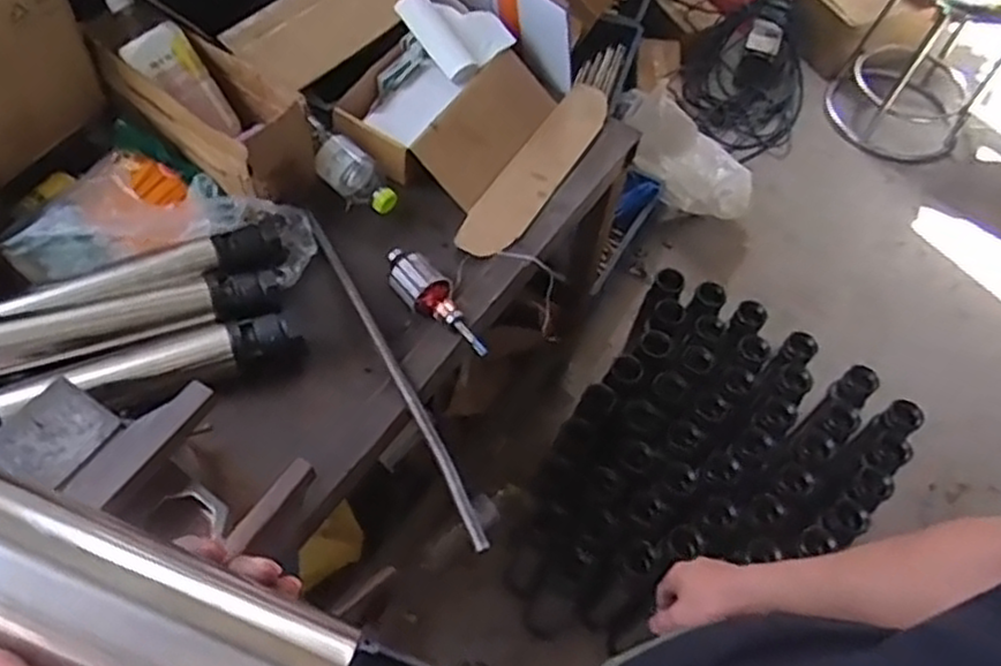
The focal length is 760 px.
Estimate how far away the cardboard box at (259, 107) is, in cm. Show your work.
Edges: (102, 17), (306, 193)
Actual size ≈ 33.5 cm
Apparent size = √((306 − 102)² + (193 − 17)²) = 269 px
Distance = focal length × actual size / apparent size = 760 × 33.5 / 269 = 94.6 cm
